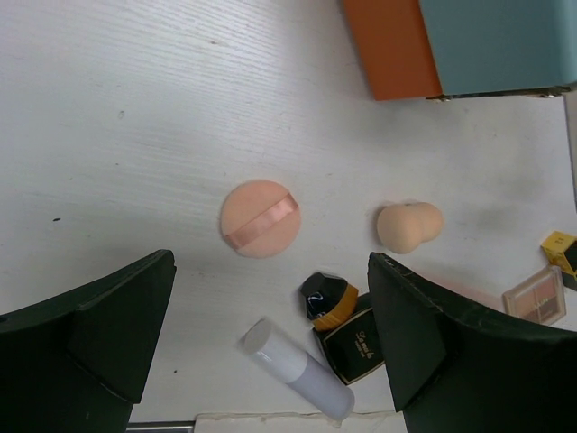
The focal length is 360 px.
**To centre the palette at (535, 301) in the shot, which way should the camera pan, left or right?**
Right

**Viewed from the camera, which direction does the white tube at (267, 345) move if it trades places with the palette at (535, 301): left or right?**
Right

